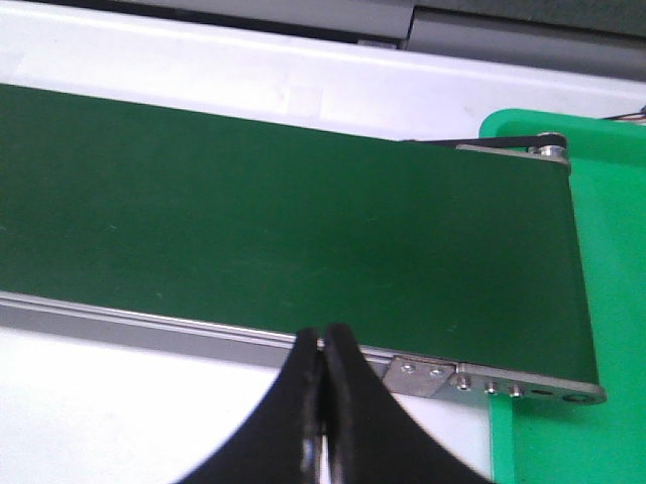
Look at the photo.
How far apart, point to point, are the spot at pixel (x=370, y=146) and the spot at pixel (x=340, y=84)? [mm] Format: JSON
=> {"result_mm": 149}
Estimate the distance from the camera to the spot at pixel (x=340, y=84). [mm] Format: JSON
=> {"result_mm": 464}
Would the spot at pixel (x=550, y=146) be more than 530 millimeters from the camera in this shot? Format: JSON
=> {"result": false}
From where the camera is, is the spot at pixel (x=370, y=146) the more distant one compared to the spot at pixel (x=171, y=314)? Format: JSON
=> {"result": true}
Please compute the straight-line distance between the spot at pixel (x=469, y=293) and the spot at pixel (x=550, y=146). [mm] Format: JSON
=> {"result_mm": 135}
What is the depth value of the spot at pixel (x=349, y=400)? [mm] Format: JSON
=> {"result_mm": 81}
